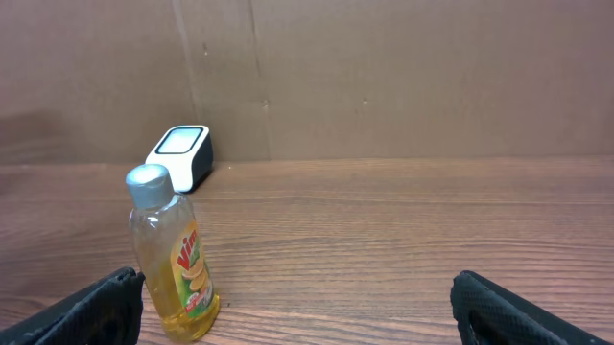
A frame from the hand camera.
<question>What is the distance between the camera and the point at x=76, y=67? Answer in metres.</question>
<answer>~0.638 m</answer>
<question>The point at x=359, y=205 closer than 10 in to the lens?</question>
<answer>No</answer>
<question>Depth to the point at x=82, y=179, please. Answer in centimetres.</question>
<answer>~64.2 cm</answer>
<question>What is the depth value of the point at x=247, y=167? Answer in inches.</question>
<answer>~24.8 in</answer>
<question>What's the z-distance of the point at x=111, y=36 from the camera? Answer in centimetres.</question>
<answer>~59.8 cm</answer>
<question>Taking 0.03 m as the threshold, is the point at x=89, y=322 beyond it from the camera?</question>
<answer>Yes</answer>
